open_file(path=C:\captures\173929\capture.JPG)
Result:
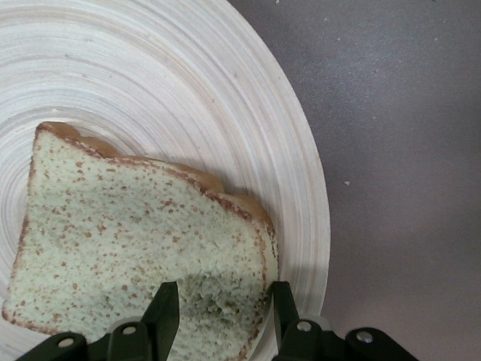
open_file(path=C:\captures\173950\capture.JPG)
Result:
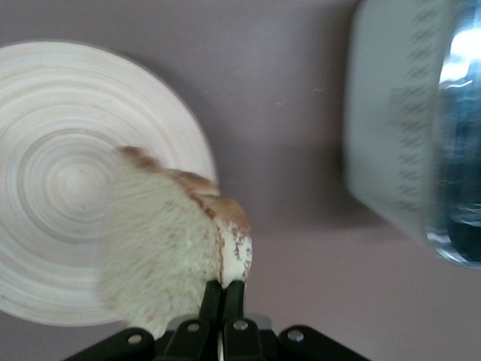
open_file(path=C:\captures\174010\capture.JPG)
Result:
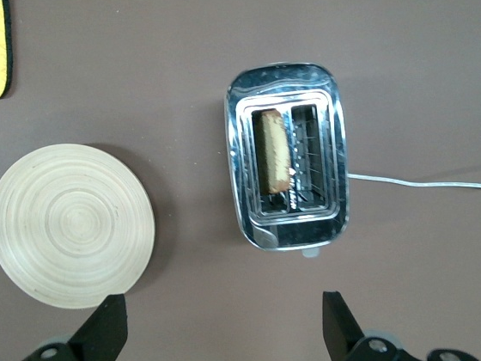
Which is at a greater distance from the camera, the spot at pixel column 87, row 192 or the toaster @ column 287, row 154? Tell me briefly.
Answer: The spot at pixel column 87, row 192 is further.
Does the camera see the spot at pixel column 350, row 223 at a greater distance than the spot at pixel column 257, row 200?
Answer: Yep
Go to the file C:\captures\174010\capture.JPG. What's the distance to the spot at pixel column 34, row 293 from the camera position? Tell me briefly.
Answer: Its depth is about 64.1cm.
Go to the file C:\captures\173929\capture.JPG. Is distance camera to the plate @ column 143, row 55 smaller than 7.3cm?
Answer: Nope
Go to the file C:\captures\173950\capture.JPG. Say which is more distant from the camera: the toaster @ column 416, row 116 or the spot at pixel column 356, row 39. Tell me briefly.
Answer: The spot at pixel column 356, row 39 is farther.
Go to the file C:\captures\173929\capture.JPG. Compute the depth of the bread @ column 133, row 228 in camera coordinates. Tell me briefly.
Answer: Roughly 15.8cm from the viewpoint.
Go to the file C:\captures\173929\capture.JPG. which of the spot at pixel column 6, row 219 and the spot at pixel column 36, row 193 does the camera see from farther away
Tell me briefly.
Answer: I'd go with the spot at pixel column 6, row 219.
